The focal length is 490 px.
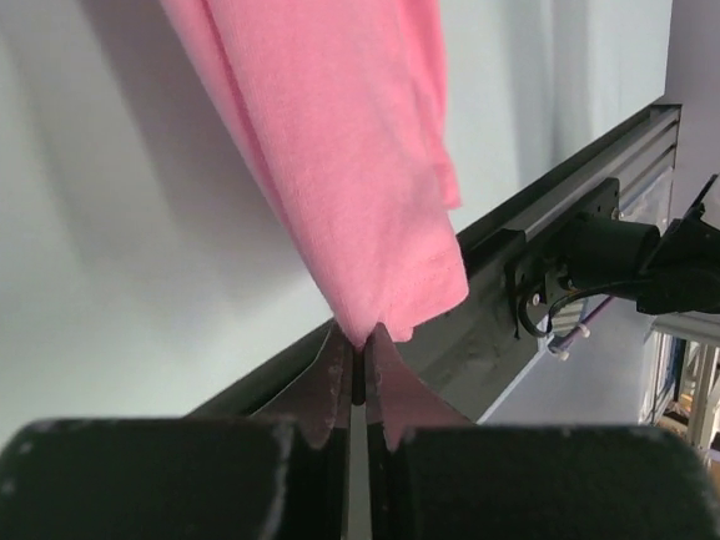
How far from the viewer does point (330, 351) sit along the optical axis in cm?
11.5

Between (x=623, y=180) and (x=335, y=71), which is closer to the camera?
(x=335, y=71)

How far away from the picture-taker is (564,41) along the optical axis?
0.361 m

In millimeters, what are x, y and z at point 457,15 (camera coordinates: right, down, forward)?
(54, -143, 269)

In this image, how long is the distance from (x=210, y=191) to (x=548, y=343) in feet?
1.186

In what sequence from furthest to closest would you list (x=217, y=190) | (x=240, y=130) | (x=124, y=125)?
(x=217, y=190)
(x=124, y=125)
(x=240, y=130)

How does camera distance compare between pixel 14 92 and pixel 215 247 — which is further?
pixel 215 247

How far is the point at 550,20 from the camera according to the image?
1.120 ft

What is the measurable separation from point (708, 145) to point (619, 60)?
0.242m

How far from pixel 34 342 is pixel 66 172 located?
0.056 metres

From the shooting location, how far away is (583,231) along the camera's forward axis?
393mm

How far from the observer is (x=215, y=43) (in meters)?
0.123

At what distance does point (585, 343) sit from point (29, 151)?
52.2 centimetres

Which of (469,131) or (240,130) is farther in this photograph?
(469,131)

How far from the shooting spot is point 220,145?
187mm

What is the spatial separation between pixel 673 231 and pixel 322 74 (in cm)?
31.0

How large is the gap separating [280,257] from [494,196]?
18.1 centimetres

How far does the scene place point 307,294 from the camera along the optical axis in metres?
0.233

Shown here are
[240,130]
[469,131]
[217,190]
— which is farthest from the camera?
[469,131]

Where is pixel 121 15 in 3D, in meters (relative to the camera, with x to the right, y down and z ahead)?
(-0.076, -0.081, 0.154)

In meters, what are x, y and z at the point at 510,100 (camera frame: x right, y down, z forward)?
(0.102, -0.115, 0.326)

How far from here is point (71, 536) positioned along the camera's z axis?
0.095 ft

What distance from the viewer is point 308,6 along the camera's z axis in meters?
0.136
